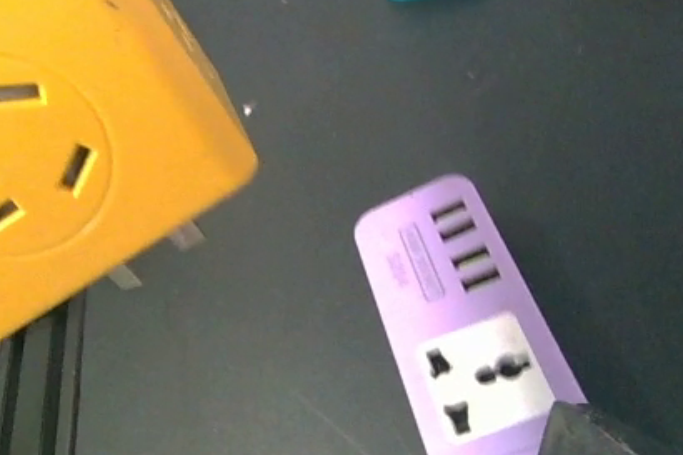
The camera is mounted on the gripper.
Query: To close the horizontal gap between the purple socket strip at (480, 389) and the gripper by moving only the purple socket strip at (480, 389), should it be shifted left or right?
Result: left
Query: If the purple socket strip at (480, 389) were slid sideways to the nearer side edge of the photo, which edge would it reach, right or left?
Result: right
